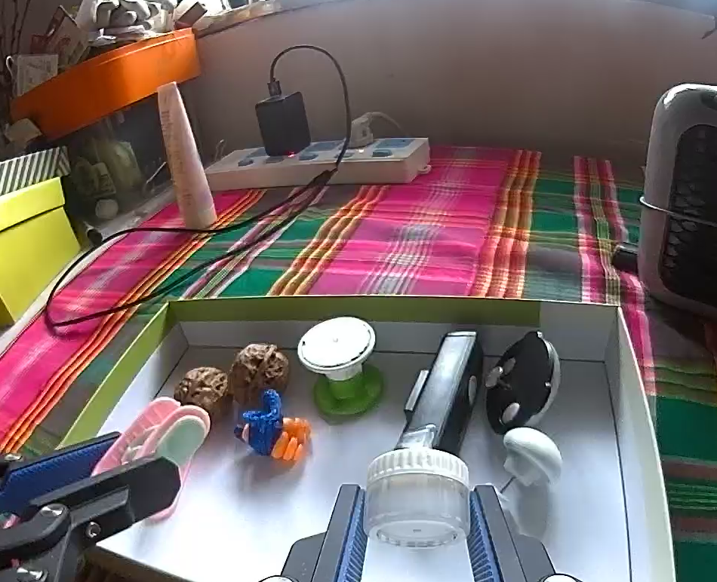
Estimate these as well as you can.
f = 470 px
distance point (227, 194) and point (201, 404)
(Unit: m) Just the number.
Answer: 0.353
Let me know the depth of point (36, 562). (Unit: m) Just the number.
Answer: 0.075
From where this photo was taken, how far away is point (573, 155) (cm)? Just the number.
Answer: 46.2
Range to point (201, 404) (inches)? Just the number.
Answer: 7.9
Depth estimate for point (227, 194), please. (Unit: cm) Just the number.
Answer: 50.6
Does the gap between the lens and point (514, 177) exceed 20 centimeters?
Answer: yes
